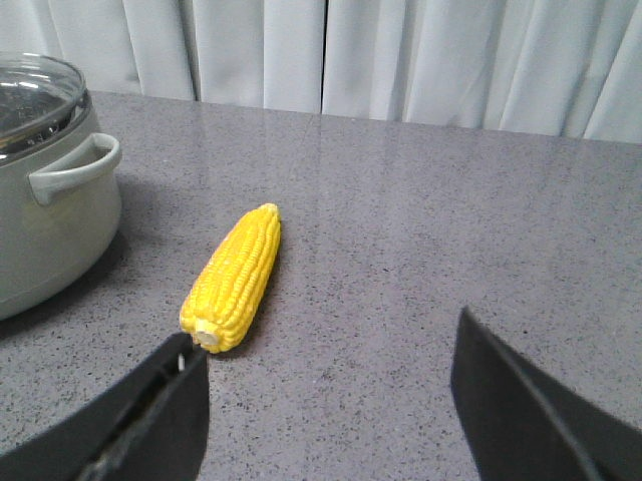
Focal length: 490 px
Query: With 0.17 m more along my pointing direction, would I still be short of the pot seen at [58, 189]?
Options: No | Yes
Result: Yes
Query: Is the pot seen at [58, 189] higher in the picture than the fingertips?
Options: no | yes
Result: yes
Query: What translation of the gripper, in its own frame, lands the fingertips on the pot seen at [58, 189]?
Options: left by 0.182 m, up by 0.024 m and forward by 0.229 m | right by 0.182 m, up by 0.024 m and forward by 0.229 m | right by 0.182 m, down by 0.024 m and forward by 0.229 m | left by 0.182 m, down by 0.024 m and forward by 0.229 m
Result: left by 0.182 m, down by 0.024 m and forward by 0.229 m
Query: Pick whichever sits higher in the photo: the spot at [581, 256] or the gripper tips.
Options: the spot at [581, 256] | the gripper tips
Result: the spot at [581, 256]
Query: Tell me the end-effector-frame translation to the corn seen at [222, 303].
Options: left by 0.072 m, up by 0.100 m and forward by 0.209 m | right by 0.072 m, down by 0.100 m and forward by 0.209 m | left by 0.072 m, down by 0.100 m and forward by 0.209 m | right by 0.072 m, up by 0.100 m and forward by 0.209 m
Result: left by 0.072 m, down by 0.100 m and forward by 0.209 m
